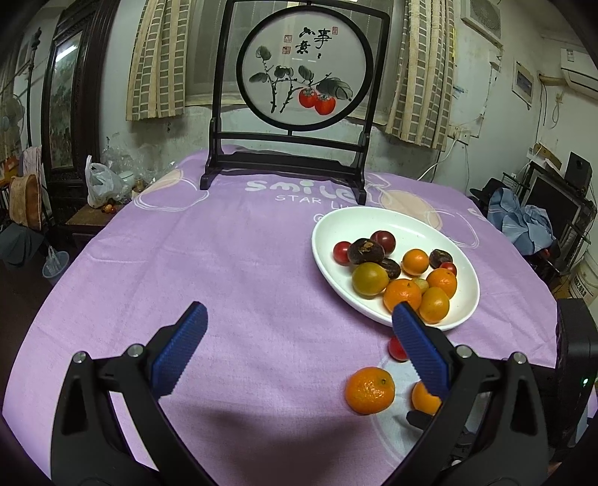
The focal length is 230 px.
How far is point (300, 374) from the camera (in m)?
0.176
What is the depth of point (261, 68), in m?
0.402
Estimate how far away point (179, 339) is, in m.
0.078
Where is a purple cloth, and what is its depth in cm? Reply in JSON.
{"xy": [256, 405], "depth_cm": 14.6}
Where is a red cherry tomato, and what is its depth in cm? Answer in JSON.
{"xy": [339, 254], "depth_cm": 29.0}
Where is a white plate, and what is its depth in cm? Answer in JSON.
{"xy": [354, 223], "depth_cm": 36.9}
